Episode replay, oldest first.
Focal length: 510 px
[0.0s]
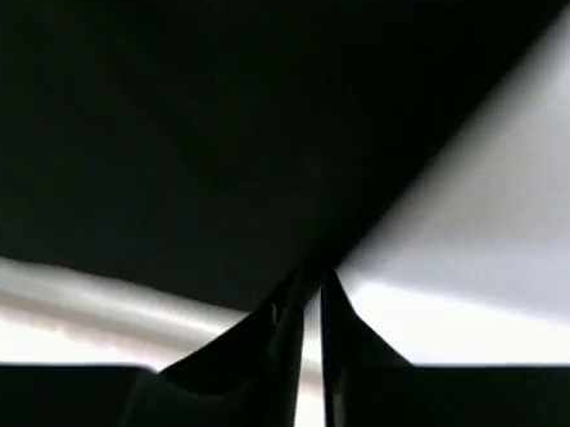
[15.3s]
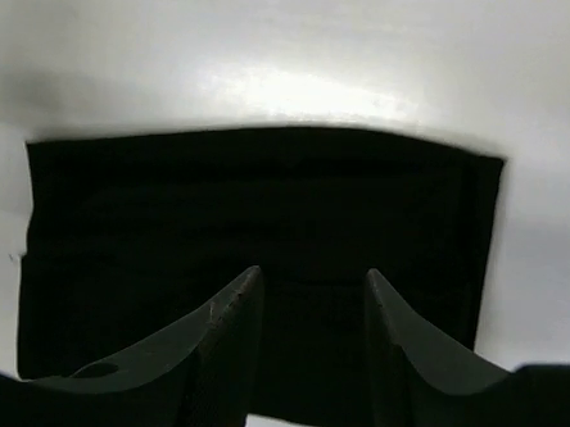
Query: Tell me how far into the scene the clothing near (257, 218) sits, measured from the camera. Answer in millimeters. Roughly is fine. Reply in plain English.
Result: 309 mm from the camera.
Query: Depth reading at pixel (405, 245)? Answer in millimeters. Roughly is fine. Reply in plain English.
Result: Somewhere near 281 mm.
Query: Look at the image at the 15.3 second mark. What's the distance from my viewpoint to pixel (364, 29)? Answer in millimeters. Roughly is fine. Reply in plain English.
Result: Approximately 273 mm.
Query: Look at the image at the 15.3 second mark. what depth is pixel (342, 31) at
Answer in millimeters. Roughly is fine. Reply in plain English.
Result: 278 mm.
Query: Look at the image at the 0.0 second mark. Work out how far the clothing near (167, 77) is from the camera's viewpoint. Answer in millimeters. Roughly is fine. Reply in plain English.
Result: I'd estimate 121 mm.
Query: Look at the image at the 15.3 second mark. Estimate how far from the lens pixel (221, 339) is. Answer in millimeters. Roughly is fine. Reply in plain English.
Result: It's roughly 100 mm from the lens.
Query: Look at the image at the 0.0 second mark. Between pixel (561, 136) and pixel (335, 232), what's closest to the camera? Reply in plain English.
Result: Going with pixel (561, 136).
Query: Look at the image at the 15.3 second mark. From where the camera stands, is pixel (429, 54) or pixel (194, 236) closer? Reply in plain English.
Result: pixel (429, 54)
